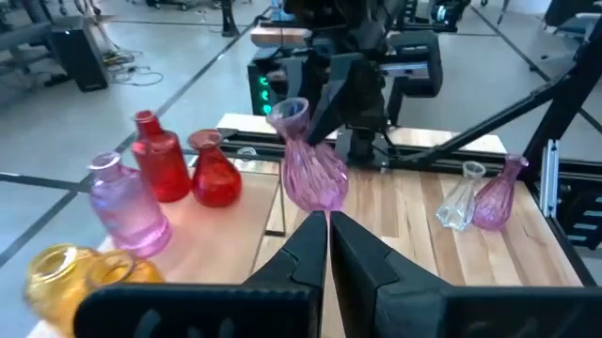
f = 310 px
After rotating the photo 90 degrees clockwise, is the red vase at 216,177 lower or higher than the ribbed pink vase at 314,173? Higher.
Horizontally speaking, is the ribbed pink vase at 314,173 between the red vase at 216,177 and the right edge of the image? Yes.
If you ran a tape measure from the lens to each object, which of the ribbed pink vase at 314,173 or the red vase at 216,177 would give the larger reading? The red vase.
